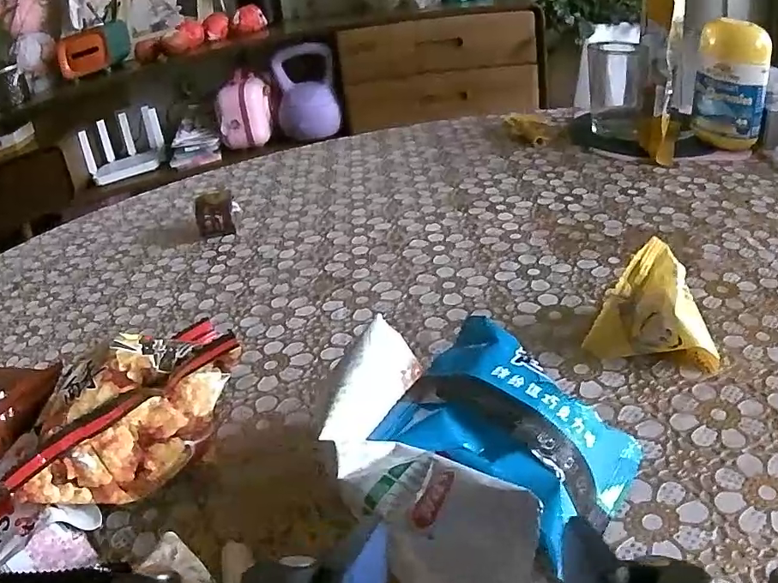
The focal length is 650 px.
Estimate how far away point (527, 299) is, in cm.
34.6
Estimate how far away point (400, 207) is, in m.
0.452
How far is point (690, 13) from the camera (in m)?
1.447
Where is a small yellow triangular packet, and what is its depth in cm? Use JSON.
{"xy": [650, 315], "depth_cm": 27.9}
